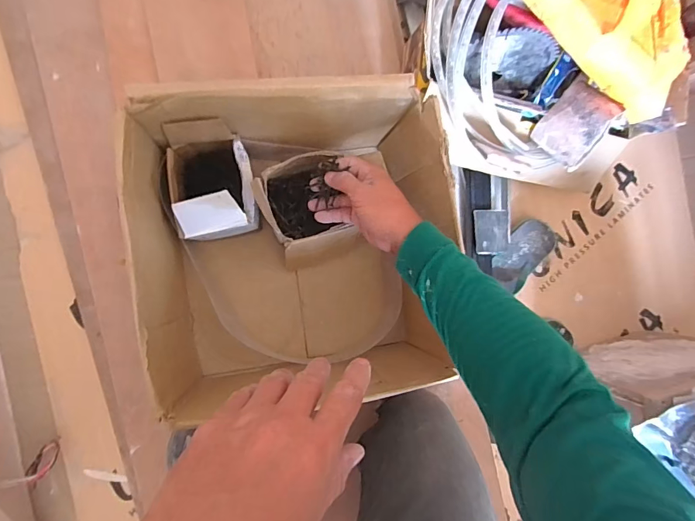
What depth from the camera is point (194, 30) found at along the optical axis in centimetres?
66.5

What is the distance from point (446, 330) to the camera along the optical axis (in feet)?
1.396

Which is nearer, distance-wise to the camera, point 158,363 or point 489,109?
point 158,363

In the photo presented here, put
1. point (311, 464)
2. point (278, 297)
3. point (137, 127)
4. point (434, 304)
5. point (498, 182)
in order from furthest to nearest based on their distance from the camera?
point (498, 182) > point (278, 297) > point (137, 127) > point (434, 304) > point (311, 464)

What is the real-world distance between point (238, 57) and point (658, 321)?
947 mm

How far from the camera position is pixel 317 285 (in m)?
0.676

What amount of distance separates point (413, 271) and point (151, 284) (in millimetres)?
306

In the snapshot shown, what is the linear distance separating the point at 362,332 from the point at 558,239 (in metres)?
0.451

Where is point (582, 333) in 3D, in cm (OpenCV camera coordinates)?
(46.9, 14.5, 80.4)

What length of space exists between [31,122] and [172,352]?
47.1 cm

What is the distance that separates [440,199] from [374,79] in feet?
0.549

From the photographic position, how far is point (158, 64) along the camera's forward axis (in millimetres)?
656

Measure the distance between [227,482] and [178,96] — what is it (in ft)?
1.346

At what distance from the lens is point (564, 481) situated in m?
0.268

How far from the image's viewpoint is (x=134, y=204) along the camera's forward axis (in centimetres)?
46.4

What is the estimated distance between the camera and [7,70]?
0.699m

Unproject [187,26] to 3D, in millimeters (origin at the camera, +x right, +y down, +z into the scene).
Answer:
(-254, -371, 663)

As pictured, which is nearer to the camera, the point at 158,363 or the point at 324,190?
the point at 158,363

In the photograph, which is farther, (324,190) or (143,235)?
(324,190)

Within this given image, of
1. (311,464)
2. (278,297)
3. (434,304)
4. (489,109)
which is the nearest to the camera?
(311,464)

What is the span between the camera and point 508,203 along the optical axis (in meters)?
0.785

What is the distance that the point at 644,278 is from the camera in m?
0.840

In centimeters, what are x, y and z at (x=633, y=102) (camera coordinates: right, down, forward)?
(38.6, -21.3, 55.6)
